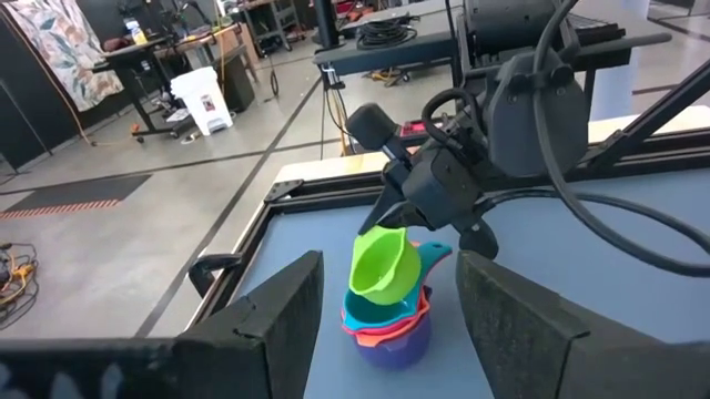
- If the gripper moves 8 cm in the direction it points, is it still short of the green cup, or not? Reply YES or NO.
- YES
